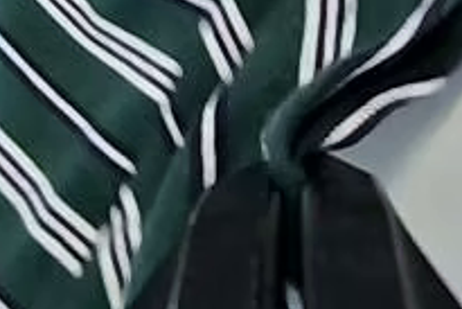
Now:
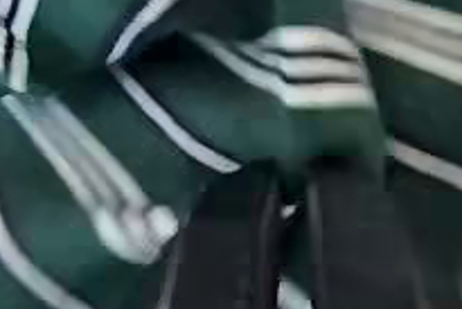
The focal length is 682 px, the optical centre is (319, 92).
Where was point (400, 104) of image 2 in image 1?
moved
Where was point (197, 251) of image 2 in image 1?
on the gripper
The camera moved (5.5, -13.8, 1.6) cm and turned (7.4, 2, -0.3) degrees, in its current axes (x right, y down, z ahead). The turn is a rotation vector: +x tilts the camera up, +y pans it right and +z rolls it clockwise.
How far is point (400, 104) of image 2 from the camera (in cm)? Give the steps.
Same point in image 1: it moved, so can't triangulate
Depth ≈ 10.7 cm
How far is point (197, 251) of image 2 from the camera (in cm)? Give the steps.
Same point in image 1: it moves with the camera, so can't triangulate
Depth ≈ 7.1 cm
